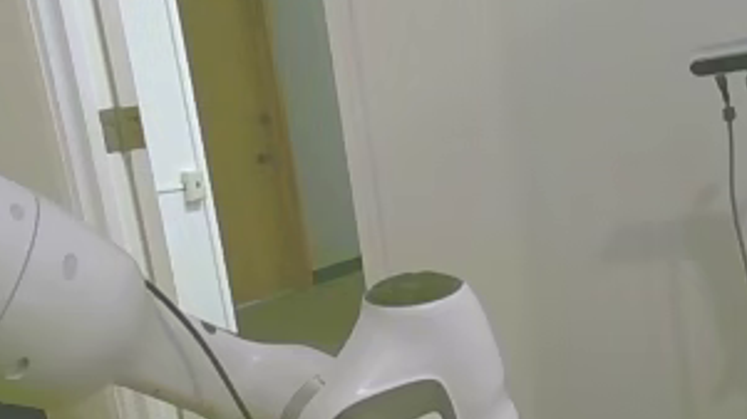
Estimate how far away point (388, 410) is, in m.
0.621
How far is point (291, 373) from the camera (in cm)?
67.5
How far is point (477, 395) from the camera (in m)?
0.672
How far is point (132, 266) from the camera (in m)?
0.517
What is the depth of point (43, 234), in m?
0.476
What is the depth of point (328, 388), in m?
0.637
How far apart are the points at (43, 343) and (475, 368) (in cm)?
29.1
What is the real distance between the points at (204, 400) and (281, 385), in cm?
5.6
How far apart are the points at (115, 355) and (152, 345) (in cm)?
12.4
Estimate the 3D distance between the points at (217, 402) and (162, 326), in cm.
7.8
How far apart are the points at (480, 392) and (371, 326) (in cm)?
9.0
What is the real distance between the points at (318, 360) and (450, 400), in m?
0.102
